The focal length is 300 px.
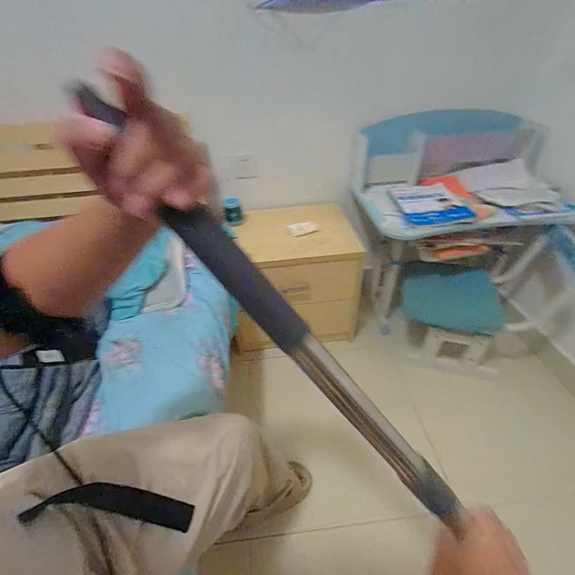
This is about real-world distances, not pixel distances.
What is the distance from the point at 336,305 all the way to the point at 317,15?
0.928 meters

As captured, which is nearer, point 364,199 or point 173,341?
point 173,341

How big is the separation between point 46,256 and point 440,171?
127.9 centimetres

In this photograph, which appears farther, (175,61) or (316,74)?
(316,74)

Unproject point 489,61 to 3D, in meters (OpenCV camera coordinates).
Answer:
(0.683, -0.766, 1.004)

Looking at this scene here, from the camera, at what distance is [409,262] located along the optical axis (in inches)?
46.73

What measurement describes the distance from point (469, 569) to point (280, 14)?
1232 mm

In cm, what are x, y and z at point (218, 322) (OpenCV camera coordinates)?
(-18.8, 9.4, 80.4)

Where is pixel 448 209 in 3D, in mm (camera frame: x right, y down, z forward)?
(518, -252, 958)

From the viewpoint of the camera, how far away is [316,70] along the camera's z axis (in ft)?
3.540

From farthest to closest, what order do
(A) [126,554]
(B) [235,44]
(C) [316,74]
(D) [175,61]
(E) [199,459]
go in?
1. (C) [316,74]
2. (B) [235,44]
3. (D) [175,61]
4. (E) [199,459]
5. (A) [126,554]

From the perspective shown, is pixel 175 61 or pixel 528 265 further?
pixel 528 265

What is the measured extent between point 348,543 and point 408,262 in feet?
3.048

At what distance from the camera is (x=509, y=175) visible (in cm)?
109.4

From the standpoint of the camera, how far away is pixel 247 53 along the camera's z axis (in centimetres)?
100.7

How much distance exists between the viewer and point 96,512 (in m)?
0.367

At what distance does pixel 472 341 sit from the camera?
1027mm

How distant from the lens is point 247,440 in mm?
524

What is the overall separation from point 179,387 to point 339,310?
664 mm

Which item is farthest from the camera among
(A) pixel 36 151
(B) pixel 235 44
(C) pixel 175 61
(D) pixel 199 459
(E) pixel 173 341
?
(B) pixel 235 44

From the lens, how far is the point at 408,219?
3.121 feet

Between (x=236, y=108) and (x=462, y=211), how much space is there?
0.987m

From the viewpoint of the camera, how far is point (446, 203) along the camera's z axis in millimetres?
985
